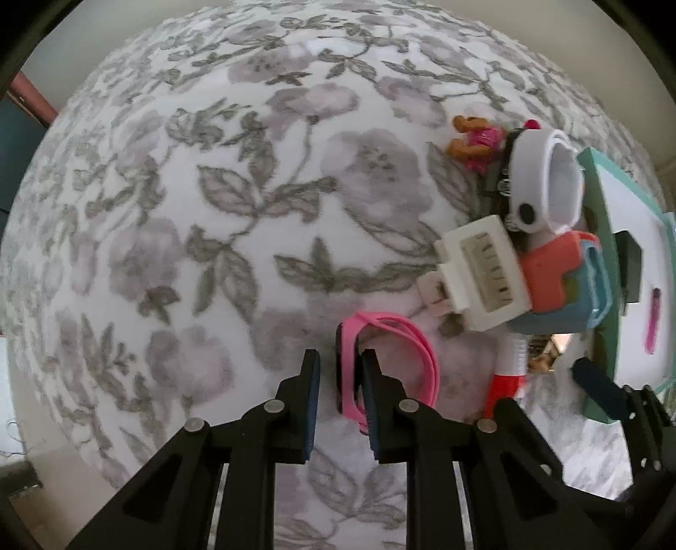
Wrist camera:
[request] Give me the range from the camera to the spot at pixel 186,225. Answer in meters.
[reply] 0.140 m
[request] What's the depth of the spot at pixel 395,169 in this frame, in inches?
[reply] 5.6 in
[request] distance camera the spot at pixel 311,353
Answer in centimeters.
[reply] 11.4 cm
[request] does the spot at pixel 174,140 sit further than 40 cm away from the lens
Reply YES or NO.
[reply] NO
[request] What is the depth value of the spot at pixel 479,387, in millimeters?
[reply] 126 mm
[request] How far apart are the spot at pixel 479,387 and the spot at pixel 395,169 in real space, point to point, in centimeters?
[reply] 13.9 cm
